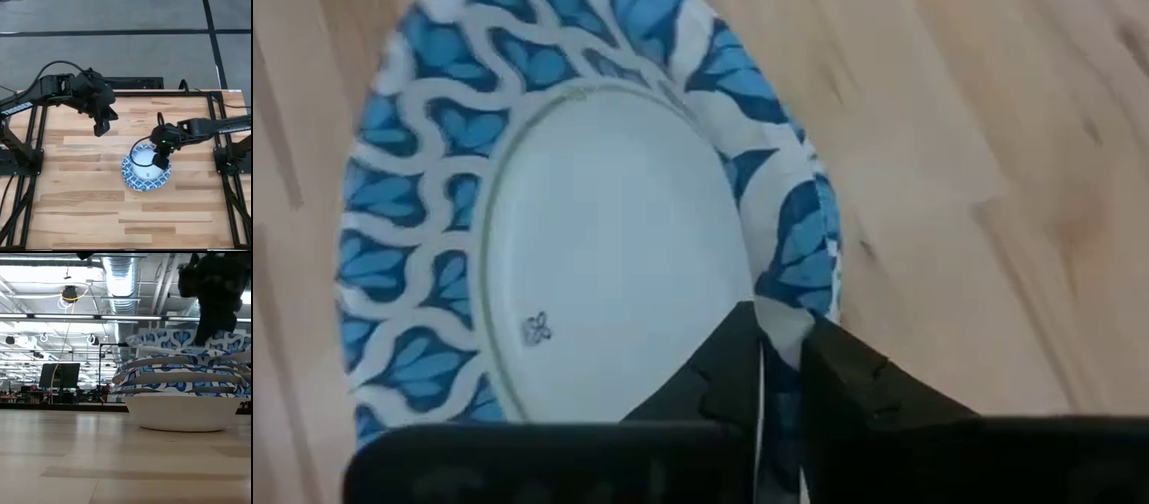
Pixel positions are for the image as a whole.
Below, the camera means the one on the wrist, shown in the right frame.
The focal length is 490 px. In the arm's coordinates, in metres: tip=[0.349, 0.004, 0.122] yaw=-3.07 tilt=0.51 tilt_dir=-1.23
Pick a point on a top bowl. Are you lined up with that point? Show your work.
Top bowl: pixel (576, 247)
Where the gripper would land: (779, 307)
Offset right in the picture ~ -0.067 m
Offset up in the picture ~ 0.021 m
Picture right, in the arm's axes = (cos(yaw), sin(yaw)) = (cos(-3.07), sin(-3.07)) = (-0.997, -0.072)
Picture up, in the arm's axes = (-sin(yaw), cos(yaw)) = (0.072, -0.997)
Move = offset right * picture right + offset up * picture up = -0.067 * (-0.997, -0.072) + 0.021 * (0.072, -0.997) = (0.068, -0.016) m
Goal = tip + move = (0.349, 0.004) + (0.068, -0.016) = (0.417, -0.012) m
Length of the move = sqrt(0.068**2 + (-0.016)**2) = 0.070 m
Lined up (within 0.02 m)? 0.070 >= 0.02, so no
